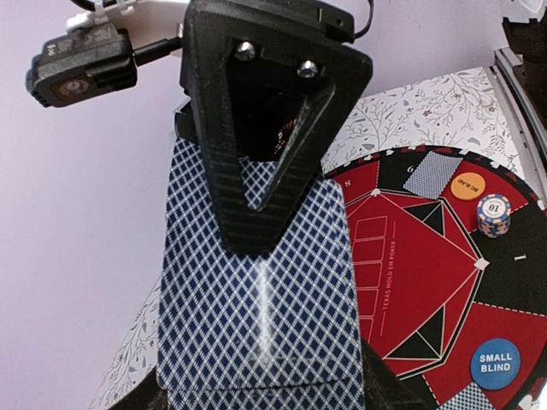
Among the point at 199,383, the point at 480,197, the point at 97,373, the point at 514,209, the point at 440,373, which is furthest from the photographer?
the point at 97,373

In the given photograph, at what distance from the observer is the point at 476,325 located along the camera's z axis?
21.5cm

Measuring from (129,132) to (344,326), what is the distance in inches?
26.72

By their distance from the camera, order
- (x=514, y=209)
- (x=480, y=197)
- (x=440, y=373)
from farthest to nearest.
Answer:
(x=480, y=197) → (x=514, y=209) → (x=440, y=373)

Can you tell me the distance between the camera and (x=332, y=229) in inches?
3.72

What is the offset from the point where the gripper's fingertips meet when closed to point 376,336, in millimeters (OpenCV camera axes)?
(112, 93, 181)

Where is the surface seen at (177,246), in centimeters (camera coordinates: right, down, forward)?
(-2.9, 1.4, 8.6)

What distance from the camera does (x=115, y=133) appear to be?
0.593 metres

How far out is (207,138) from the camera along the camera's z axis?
87 mm

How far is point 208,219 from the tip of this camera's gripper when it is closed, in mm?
50

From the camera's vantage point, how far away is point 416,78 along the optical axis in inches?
24.15

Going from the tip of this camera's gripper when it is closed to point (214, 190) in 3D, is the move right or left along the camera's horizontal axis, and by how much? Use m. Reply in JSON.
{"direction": "left", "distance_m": 0.018}

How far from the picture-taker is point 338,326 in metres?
0.077

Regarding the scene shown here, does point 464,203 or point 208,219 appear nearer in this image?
point 208,219

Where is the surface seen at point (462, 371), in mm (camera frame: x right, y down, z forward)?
(174, 155, 194)

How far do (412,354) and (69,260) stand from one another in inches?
23.73

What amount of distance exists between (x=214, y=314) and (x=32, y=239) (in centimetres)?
57.3

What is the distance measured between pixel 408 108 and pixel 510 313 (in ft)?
1.470

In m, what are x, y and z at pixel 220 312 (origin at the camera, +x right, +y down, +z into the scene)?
(-0.015, 0.032, 0.079)

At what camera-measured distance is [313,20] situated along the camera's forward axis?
3.73 inches

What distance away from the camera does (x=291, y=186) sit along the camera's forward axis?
0.319ft

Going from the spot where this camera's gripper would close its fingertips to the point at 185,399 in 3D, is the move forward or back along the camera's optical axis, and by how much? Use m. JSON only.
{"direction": "back", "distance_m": 0.032}

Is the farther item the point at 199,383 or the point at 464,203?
the point at 464,203

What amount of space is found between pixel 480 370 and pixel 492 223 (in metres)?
0.149

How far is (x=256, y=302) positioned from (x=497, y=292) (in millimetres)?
275

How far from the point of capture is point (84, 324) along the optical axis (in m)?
0.485

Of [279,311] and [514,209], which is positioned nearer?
[279,311]
